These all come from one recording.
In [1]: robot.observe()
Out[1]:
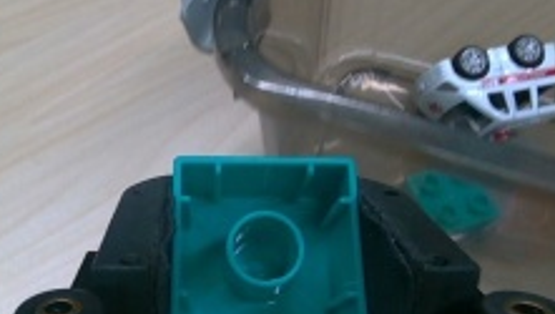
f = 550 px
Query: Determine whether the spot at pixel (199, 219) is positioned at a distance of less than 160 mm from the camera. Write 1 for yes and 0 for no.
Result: 1
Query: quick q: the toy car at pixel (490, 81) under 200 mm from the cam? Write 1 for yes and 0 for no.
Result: 0
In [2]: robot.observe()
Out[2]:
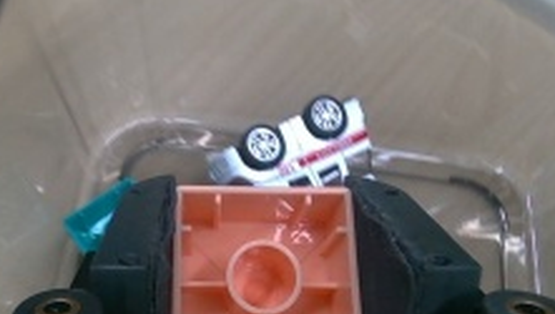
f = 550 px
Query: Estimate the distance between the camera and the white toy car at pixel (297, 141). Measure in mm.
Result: 207 mm
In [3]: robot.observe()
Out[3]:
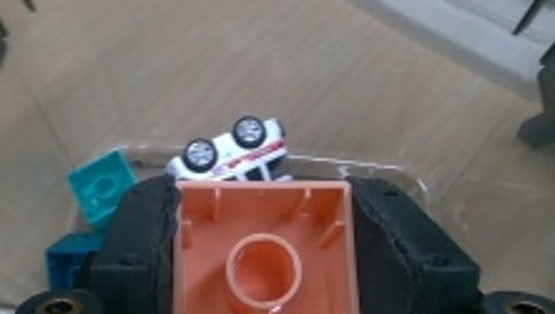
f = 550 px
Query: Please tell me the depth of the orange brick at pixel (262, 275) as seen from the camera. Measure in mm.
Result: 97 mm
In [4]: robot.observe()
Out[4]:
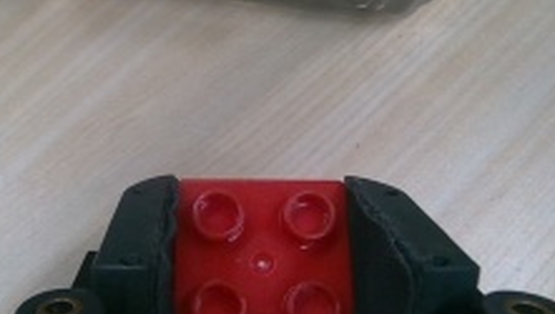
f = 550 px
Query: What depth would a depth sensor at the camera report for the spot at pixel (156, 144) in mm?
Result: 141 mm
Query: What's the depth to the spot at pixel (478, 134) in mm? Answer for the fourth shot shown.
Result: 157 mm
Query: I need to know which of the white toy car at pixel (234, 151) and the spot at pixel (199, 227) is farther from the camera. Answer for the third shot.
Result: the white toy car at pixel (234, 151)
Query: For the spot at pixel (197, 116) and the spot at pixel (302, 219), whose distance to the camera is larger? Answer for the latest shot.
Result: the spot at pixel (197, 116)
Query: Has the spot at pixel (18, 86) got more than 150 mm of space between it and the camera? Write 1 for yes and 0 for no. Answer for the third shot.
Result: 1
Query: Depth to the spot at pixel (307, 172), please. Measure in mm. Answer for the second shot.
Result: 206 mm
